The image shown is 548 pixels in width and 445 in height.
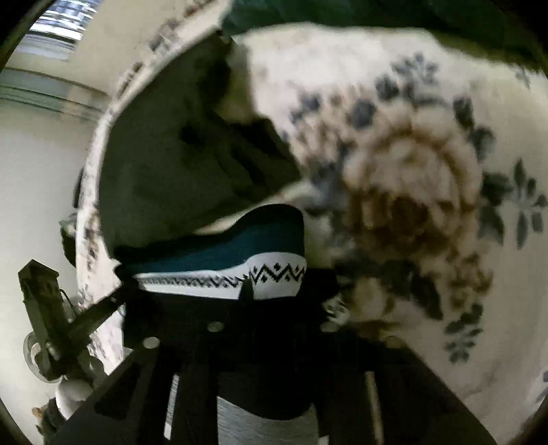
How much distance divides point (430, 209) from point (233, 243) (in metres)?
0.130

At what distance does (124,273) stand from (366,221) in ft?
0.853

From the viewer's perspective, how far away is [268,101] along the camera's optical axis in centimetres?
15.7

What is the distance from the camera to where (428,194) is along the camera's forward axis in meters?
0.097

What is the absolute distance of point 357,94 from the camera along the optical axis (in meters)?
0.118

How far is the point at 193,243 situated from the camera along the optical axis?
0.554 ft

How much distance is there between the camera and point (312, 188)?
0.449 feet

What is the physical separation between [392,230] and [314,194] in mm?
56

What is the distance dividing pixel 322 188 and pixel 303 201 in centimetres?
1.5

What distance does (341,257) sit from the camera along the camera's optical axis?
126 millimetres

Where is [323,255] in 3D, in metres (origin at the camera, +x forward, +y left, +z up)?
(0.132, -0.032, -0.013)

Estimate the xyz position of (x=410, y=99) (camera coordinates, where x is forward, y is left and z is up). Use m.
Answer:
(0.097, -0.093, 0.092)

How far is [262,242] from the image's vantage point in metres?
0.133

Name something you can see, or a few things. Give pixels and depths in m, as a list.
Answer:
- floral bedspread (428,171): 0.096 m
- patterned knit garment (219,260): 0.152 m

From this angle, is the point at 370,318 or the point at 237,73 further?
the point at 237,73

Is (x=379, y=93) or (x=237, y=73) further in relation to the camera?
(x=237, y=73)

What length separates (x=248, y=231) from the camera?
0.455ft
